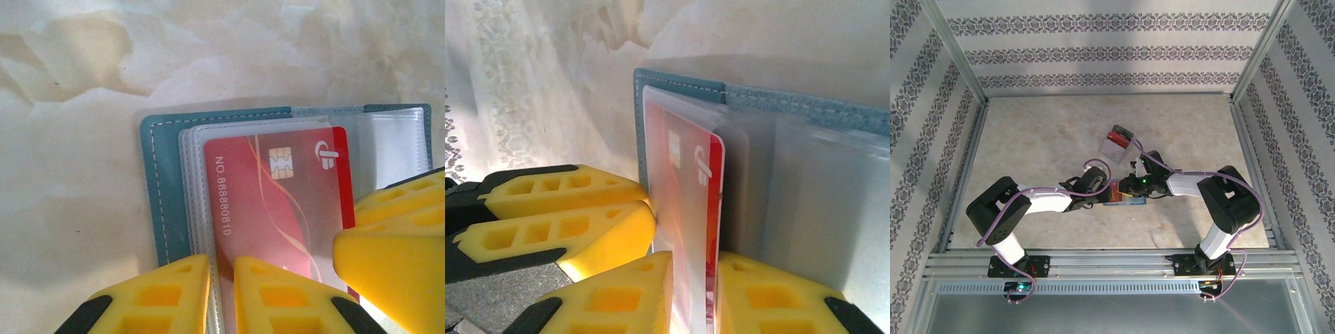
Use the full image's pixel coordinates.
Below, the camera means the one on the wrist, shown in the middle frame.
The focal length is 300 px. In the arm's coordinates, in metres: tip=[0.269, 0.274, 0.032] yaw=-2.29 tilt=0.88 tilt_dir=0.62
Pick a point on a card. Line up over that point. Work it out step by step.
Card: at (712, 187)
Going straight down, the gripper lands at: (700, 263)
Offset right in the image ≈ 0.007 m
Offset up in the image ≈ 0.027 m
Image right, in the arm's axes = (cos(yaw), sin(yaw)) = (cos(-2.29), sin(-2.29)) = (-0.659, -0.752)
Image up, in the arm's axes = (-sin(yaw), cos(yaw)) = (0.752, -0.659)
Move = offset right * image right + offset up * image up = 0.007 * (-0.659, -0.752) + 0.027 * (0.752, -0.659) = (0.016, -0.023) m
Goal = tip + move = (0.269, 0.274) + (0.016, -0.023) = (0.285, 0.251) m
Distance to move = sqrt(0.016^2 + (-0.023)^2) = 0.028 m
Lined up before moving (within 0.02 m)? 0.028 >= 0.02, so no
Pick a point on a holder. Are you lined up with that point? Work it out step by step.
Holder: at (792, 106)
Going straight down, the gripper lands at: (700, 263)
Offset right in the image ≈ 0.017 m
Offset up in the image ≈ 0.048 m
Image right, in the arm's axes = (cos(yaw), sin(yaw)) = (cos(-2.29), sin(-2.29)) = (-0.659, -0.752)
Image up, in the arm's axes = (-sin(yaw), cos(yaw)) = (0.752, -0.659)
Move = offset right * image right + offset up * image up = 0.017 * (-0.659, -0.752) + 0.048 * (0.752, -0.659) = (0.025, -0.044) m
Goal = tip + move = (0.269, 0.274) + (0.025, -0.044) = (0.294, 0.230) m
Distance to move = sqrt(0.025^2 + (-0.044)^2) = 0.051 m
Lined up (within 0.02 m)? 0.051 >= 0.02, so no
